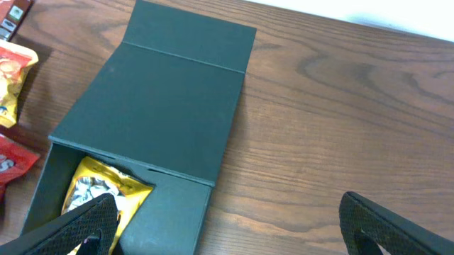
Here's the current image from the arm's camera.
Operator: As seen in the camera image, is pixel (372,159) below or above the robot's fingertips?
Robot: Above.
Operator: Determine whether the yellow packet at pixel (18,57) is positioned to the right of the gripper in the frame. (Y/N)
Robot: N.
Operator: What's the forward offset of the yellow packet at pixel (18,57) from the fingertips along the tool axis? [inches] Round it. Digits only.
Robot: 11
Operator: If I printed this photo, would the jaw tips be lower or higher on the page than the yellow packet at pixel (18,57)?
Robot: Lower.
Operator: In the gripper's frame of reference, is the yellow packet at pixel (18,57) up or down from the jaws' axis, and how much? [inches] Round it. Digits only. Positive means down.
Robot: -1
